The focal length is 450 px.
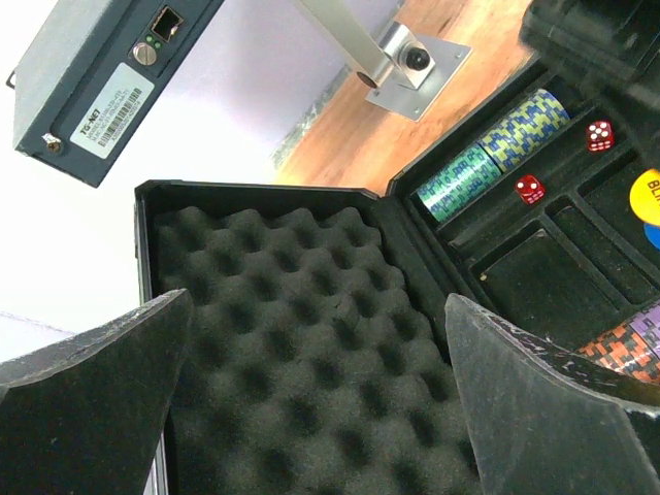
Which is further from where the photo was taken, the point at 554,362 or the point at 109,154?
the point at 109,154

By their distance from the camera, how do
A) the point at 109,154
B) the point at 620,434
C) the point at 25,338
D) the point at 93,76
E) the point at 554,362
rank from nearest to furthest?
the point at 620,434 → the point at 554,362 → the point at 93,76 → the point at 109,154 → the point at 25,338

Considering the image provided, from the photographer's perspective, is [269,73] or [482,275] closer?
[482,275]

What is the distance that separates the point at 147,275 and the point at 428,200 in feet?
0.793

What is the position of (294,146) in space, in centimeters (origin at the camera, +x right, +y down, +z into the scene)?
(-4.9, -13.9, 61.9)

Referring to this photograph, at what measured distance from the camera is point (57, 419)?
79mm

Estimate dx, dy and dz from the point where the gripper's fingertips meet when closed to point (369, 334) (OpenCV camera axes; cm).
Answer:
(3.3, 4.4, 16.8)

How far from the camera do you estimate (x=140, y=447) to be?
113 millimetres

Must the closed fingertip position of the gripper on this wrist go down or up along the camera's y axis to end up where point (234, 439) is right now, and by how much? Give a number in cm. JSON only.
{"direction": "down", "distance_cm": 8.5}

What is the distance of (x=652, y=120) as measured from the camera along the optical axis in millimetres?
194

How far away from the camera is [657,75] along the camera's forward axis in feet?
0.543

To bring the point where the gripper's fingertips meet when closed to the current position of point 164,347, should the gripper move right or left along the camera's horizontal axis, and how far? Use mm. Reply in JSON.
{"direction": "left", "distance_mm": 43}

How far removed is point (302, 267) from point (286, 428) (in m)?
0.136

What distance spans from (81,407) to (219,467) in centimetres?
15.9

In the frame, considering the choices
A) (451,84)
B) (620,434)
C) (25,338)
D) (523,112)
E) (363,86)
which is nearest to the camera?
(620,434)

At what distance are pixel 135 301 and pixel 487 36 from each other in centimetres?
63.2

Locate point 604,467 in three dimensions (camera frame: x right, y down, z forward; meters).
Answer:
(0.039, 0.031, 0.061)

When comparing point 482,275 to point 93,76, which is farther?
point 482,275

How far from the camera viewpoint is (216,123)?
0.607 meters

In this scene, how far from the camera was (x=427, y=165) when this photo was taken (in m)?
0.413

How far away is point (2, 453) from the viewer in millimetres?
66

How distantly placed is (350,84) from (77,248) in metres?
0.440

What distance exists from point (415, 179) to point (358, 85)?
21.9cm

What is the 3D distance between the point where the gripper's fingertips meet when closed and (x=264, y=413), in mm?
133

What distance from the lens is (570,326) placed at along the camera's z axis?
321mm

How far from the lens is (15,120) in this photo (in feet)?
0.856

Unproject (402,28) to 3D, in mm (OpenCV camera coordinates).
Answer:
(75, -227, 458)
